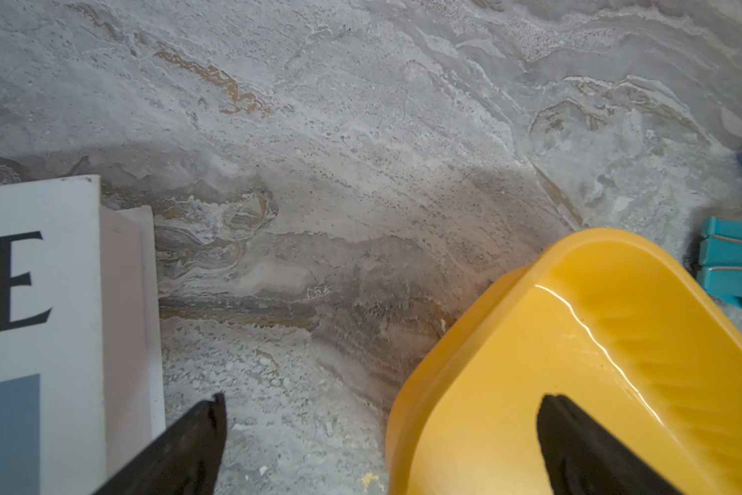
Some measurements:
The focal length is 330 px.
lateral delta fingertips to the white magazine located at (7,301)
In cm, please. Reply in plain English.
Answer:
Centering the tool tip on the white magazine located at (7,301) calls for a sideways translation of 13.1 centimeters left.
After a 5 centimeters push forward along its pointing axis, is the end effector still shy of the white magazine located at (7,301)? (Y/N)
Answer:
N
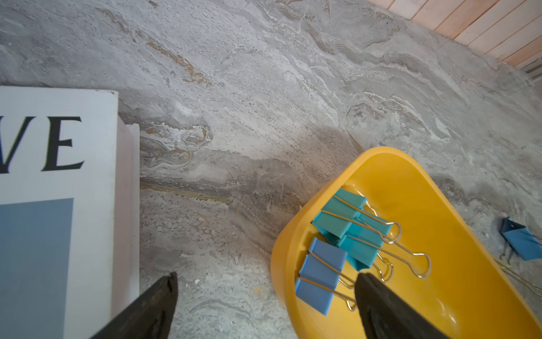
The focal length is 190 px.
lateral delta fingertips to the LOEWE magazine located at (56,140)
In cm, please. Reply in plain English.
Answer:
Centering the tool tip on the LOEWE magazine located at (56,140) calls for a sideways translation of 12.1 centimeters left.
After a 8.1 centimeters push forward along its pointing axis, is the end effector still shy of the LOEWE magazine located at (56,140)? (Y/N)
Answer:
N
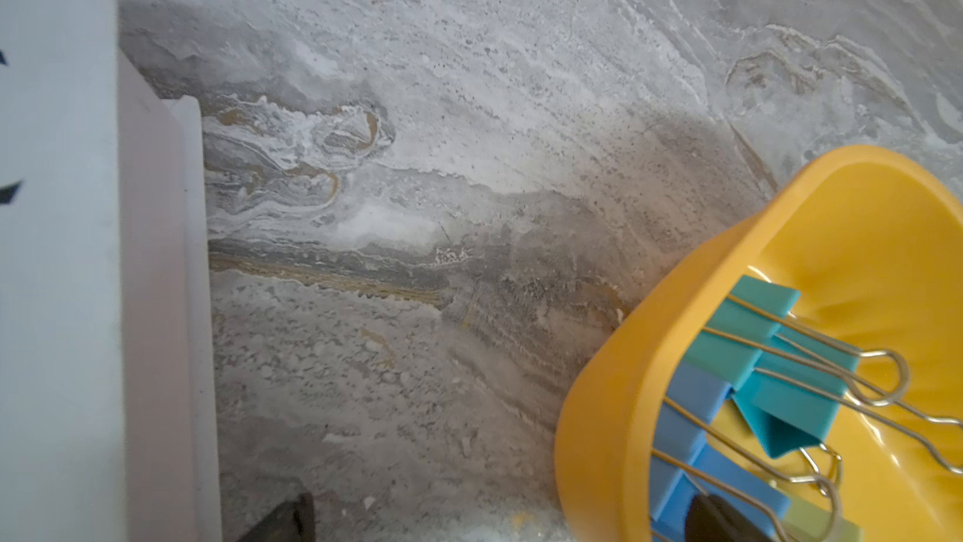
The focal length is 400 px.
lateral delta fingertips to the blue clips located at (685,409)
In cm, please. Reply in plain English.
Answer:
Centering the tool tip on the blue clips located at (685,409) calls for a sideways translation of 6.0 centimeters right.
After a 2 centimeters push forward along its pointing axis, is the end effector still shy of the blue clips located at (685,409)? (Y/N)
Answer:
Y
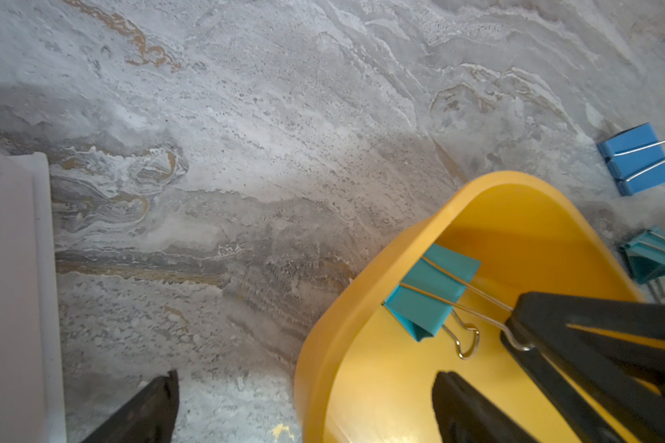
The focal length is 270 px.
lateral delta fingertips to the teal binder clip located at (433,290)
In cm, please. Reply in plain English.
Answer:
Centering the tool tip on the teal binder clip located at (433,290) calls for a sideways translation of 6.6 centimeters right.
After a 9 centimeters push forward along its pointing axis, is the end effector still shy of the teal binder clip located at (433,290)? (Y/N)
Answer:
N
